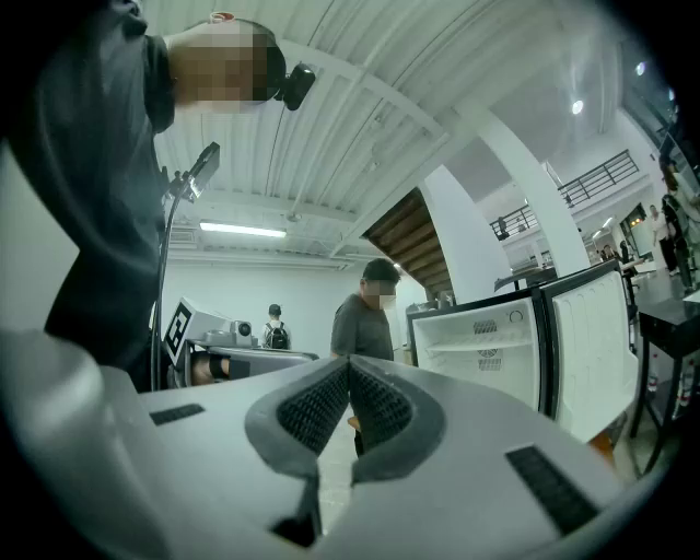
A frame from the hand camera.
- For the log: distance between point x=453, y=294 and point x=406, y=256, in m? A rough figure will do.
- My estimate is 1.68 metres.
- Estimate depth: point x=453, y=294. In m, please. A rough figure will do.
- Around 1.40 metres.
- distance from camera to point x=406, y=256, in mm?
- It's 2979 millimetres away.
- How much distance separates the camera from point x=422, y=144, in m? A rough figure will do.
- Roughly 1.37 metres.
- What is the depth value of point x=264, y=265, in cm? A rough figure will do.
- The depth is 333 centimetres.
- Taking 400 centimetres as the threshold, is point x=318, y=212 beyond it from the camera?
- nope
